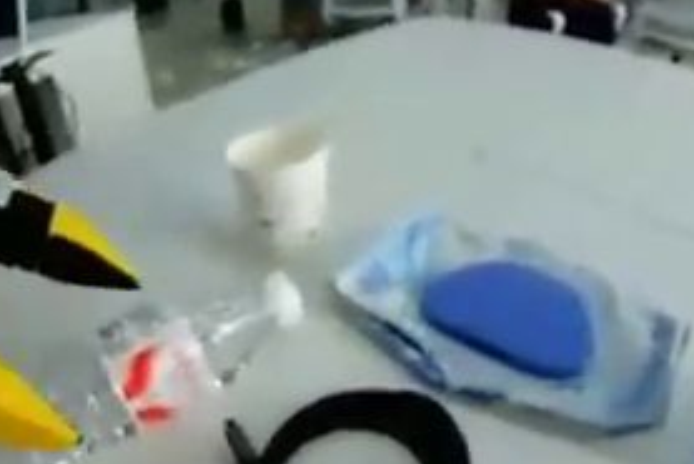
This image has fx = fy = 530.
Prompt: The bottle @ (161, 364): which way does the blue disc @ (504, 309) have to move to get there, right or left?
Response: left

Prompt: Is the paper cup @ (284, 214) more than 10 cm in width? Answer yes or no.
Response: No.

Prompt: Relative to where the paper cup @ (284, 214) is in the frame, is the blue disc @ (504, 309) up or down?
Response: down

